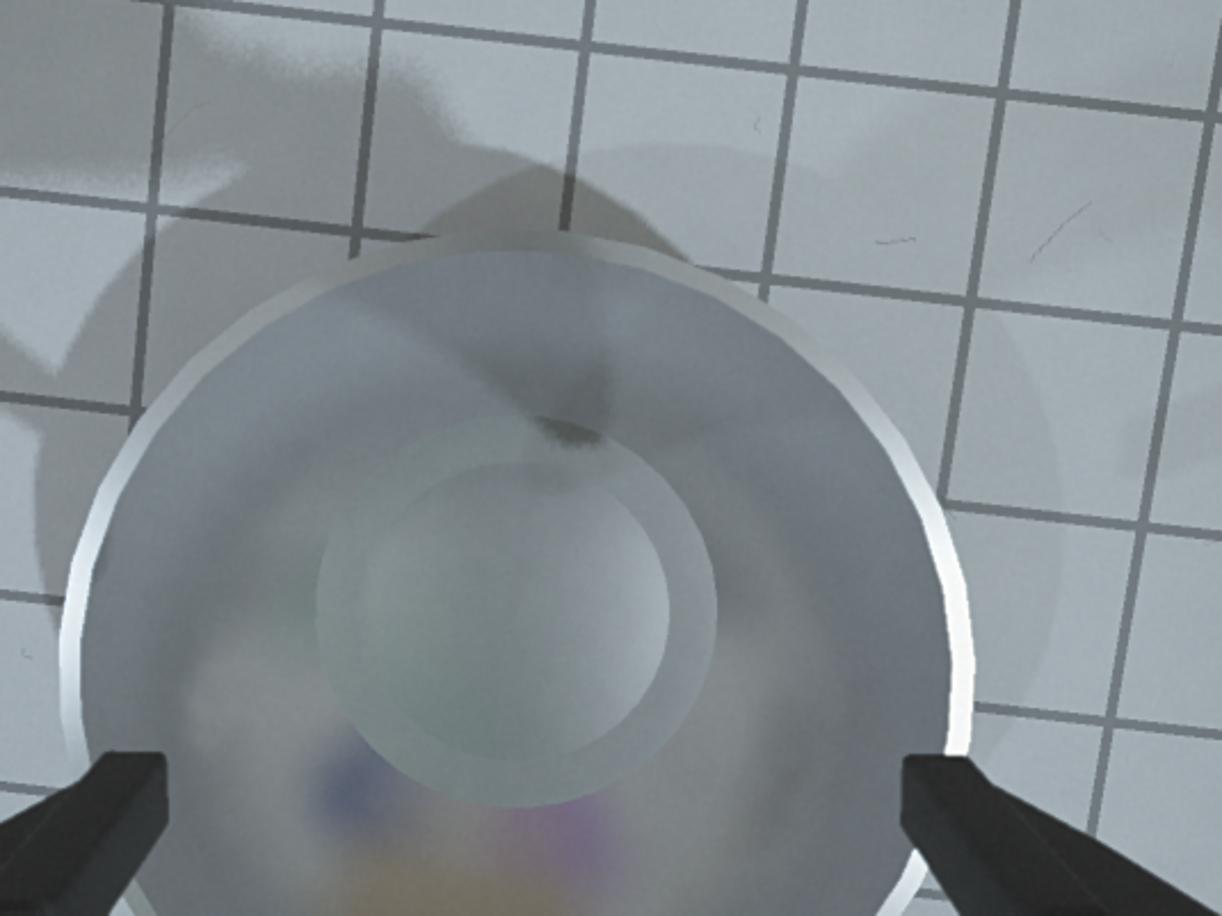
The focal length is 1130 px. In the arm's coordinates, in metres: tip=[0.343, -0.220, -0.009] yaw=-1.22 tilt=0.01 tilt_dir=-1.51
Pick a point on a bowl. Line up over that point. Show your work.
Bowl: pixel (519, 601)
Spot straight below the gripper: (529, 593)
Error right in the image ≈ -0.002 m
Error up in the image ≈ -0.002 m
Image right, in the arm's axes = (cos(yaw), sin(yaw)) = (cos(-1.22), sin(-1.22)) = (0.344, -0.939)
Image up, in the arm's axes = (-sin(yaw), cos(yaw)) = (0.939, 0.344)
Move = error right · image right + error up · image up = -0.002 · (0.344, -0.939) + (-0.002) · (0.939, 0.344) = (-0.003, 0.001) m
Target = tip + move = (0.343, -0.220) + (-0.003, 0.001) = (0.340, -0.219) m
Distance to move = √((-0.003)² + 0.001²) = 0.003 m
Lined up before moving (within 0.02 m)? 0.003 < 0.02, so yes
